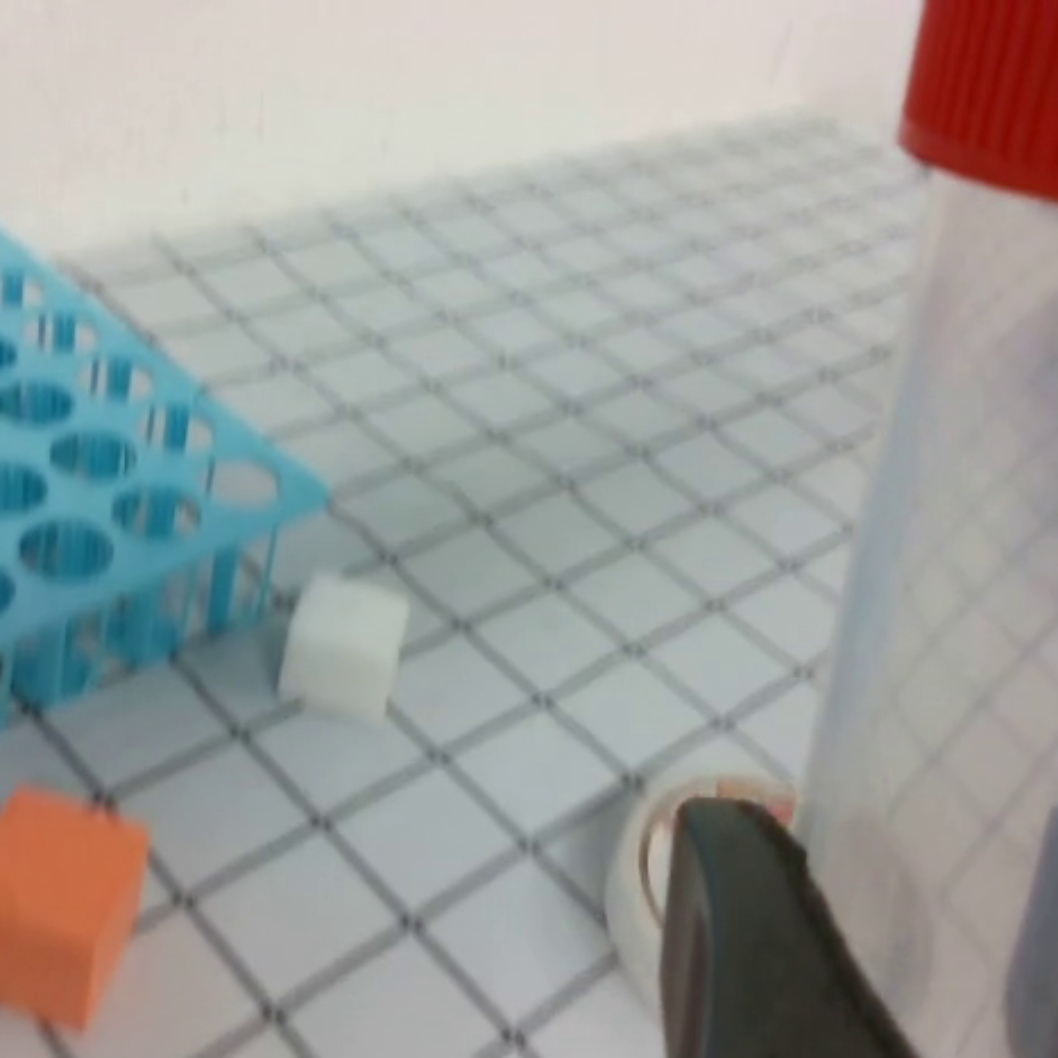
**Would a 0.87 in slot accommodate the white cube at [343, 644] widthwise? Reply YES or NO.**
NO.

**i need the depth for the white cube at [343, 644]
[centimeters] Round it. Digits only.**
43

